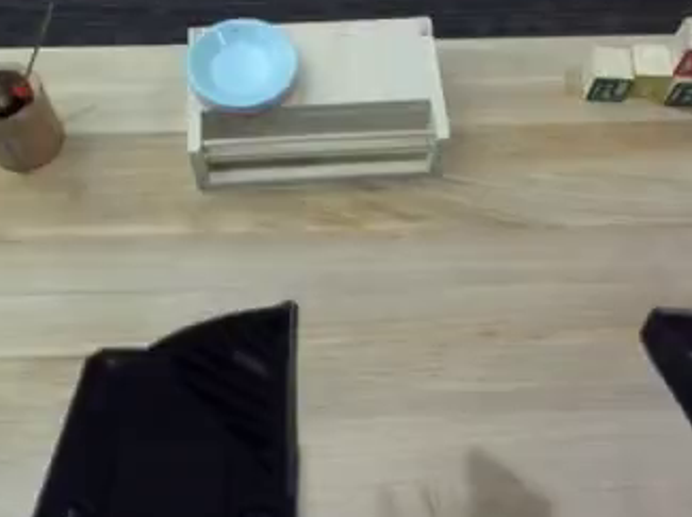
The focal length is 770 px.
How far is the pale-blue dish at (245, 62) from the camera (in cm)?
54.8
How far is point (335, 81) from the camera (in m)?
0.569
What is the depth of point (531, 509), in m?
0.486
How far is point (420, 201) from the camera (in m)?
0.585
